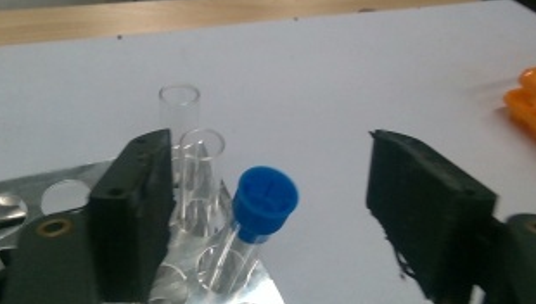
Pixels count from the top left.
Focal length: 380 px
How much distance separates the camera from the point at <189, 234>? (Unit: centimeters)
14.1 cm
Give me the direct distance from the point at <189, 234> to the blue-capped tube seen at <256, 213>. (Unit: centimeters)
5.3 cm
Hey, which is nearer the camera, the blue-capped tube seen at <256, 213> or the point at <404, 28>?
the blue-capped tube seen at <256, 213>
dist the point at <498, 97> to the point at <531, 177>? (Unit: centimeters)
10.9 cm
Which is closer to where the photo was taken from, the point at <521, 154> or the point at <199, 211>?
the point at <199, 211>
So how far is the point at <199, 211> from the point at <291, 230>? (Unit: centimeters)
11.1 cm
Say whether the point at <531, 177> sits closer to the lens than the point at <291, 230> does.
no
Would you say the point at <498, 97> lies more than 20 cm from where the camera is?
yes
